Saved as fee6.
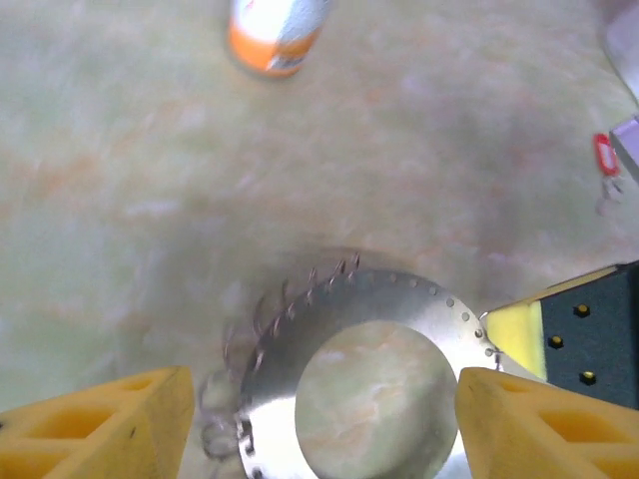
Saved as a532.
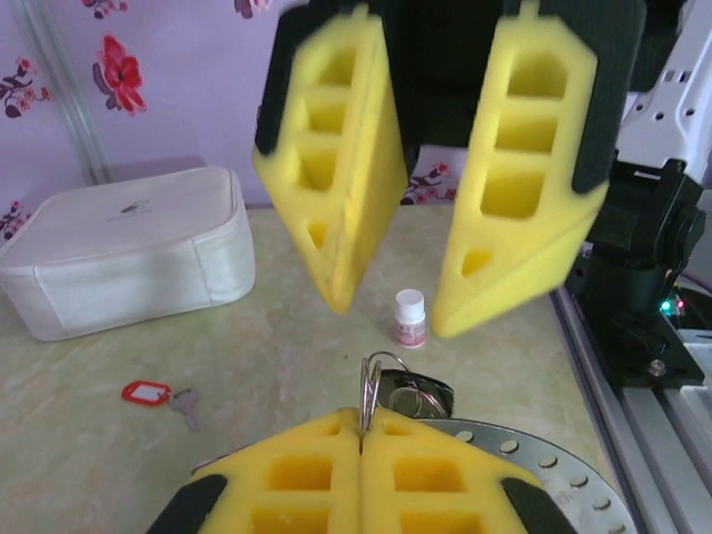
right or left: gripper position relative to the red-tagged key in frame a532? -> Right.
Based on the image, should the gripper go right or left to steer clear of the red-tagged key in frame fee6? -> Left.
